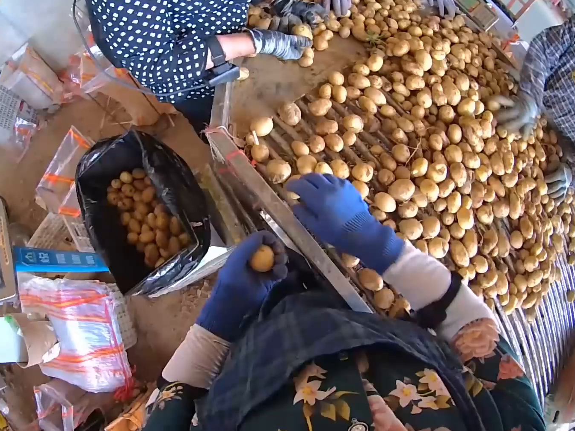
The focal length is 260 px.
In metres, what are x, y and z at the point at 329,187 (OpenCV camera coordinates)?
(0.056, -0.037, 0.343)

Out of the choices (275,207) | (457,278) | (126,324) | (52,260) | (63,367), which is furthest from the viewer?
(126,324)

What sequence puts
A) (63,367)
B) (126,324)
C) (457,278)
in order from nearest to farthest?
(457,278)
(63,367)
(126,324)

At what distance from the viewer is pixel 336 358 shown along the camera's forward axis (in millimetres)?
221

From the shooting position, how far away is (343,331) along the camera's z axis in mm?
233

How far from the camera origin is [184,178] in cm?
63.6

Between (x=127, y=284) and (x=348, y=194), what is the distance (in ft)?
2.364

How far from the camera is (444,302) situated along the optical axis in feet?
0.931

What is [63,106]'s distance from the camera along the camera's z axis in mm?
1248

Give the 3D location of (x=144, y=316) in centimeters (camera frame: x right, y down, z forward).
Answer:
(-72.9, 53.8, 114.6)

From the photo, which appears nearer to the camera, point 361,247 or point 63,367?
point 361,247

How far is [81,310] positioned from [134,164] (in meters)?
0.638

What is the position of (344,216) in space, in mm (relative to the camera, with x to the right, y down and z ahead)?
(73, 2, 331)

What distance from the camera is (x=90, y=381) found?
2.165 feet

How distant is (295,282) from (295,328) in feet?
1.418

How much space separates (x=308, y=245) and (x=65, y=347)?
1.031 meters

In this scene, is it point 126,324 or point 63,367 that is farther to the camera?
point 126,324

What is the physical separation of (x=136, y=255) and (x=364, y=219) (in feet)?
2.457

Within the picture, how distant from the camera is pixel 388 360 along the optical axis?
204mm

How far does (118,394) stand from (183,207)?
943 millimetres

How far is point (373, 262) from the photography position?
32.4 centimetres

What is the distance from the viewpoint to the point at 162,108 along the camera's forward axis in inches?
50.70
